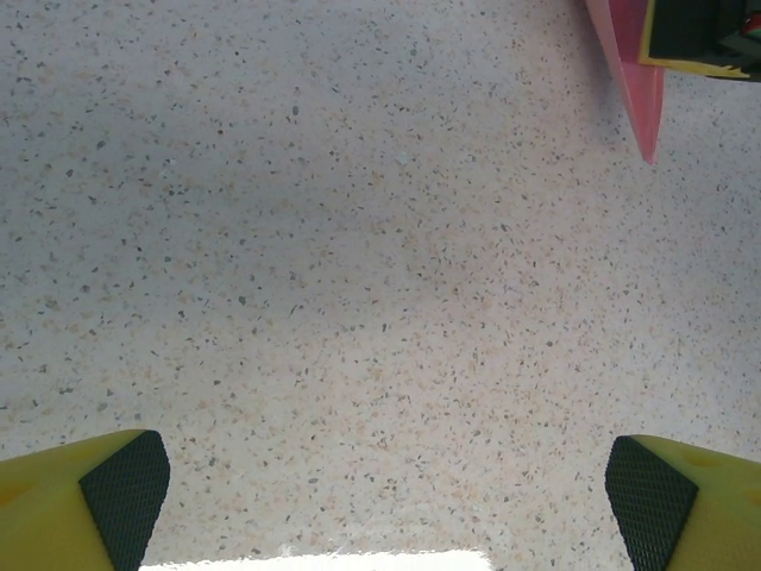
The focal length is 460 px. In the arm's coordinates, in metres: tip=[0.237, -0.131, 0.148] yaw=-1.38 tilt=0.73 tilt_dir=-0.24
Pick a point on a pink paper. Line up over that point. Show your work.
Pink paper: at (616, 18)
Going straight down, the gripper lands at: (286, 404)
Offset right in the image ≈ 0.186 m
Offset up in the image ≈ 0.232 m
Image right, in the arm's axes = (cos(yaw), sin(yaw)) = (cos(-1.38), sin(-1.38)) = (0.190, -0.982)
Image up, in the arm's axes = (-sin(yaw), cos(yaw)) = (0.982, 0.190)
Move = offset right * image right + offset up * image up = 0.186 * (0.190, -0.982) + 0.232 * (0.982, 0.190) = (0.263, -0.139) m
Goal = tip + move = (0.237, -0.131) + (0.263, -0.139) = (0.500, -0.270) m
Distance to move = sqrt(0.263^2 + (-0.139)^2) = 0.297 m
Lined up to begin with (within 0.02 m)? 0.297 >= 0.02, so no
